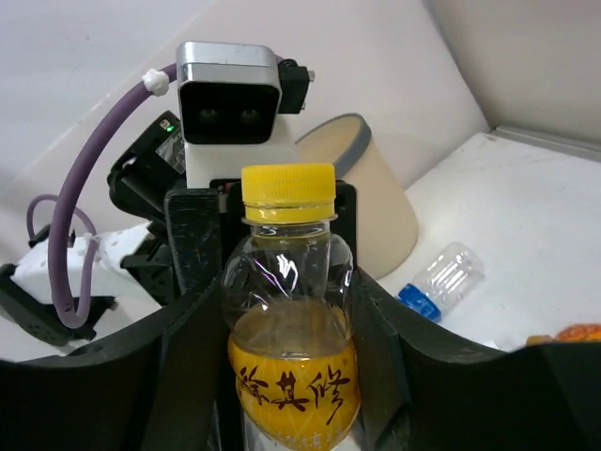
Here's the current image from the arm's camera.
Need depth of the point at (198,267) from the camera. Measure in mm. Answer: 155 mm
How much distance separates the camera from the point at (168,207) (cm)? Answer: 15.3 cm
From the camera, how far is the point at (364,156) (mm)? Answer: 585 mm
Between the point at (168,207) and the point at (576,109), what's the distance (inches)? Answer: 27.8 in
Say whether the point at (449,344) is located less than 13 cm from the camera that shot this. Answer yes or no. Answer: yes
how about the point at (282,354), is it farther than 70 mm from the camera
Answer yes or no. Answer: yes
